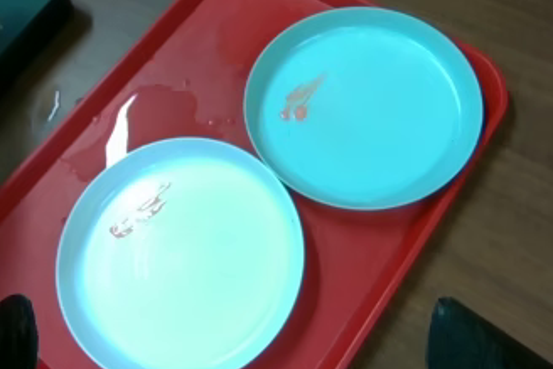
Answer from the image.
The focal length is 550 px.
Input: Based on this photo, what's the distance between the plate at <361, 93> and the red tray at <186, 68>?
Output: roughly 6.2 inches
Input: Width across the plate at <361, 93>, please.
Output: roughly 7.3 inches
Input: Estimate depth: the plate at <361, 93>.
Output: roughly 17.9 inches
